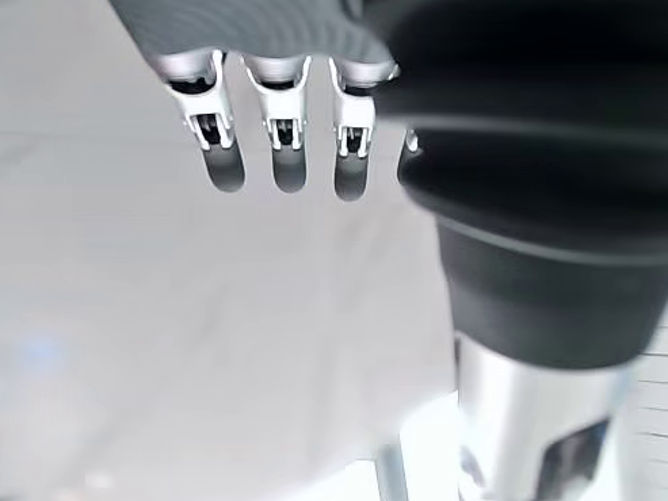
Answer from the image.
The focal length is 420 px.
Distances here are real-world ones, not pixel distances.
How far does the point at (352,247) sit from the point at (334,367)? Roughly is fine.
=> 333mm
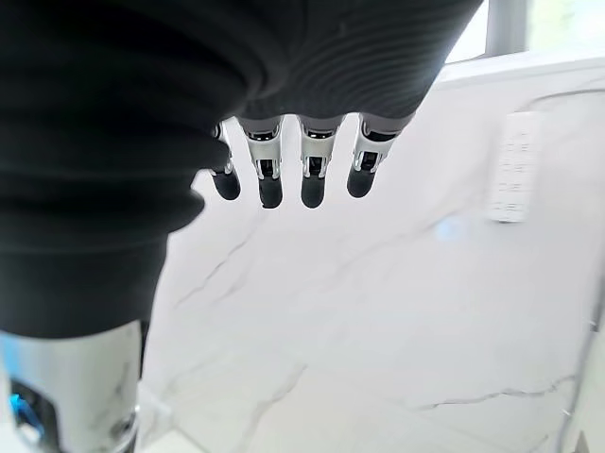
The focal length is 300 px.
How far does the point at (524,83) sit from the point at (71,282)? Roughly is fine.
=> 844mm
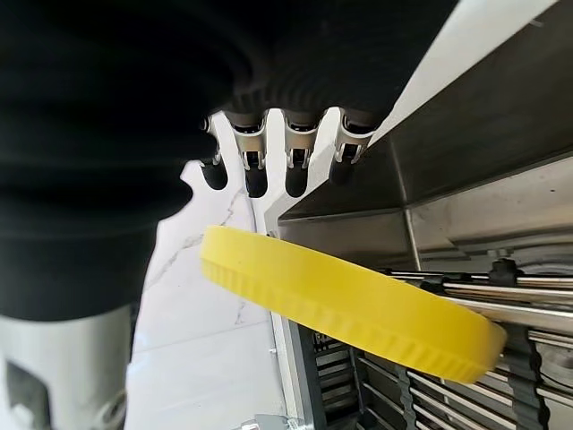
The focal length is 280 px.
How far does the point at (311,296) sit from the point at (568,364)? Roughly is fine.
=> 169mm
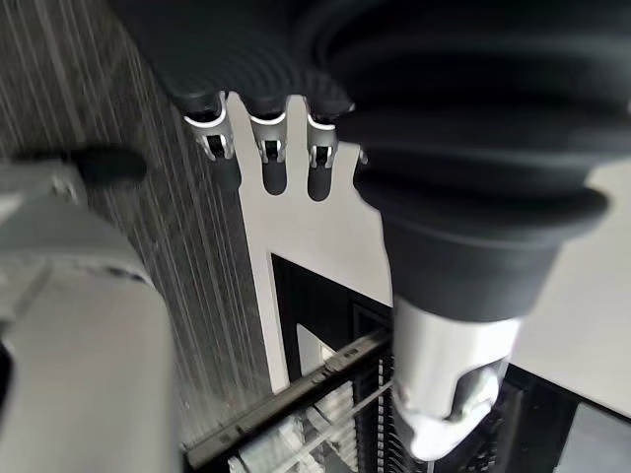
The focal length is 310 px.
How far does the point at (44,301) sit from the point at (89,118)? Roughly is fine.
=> 545mm
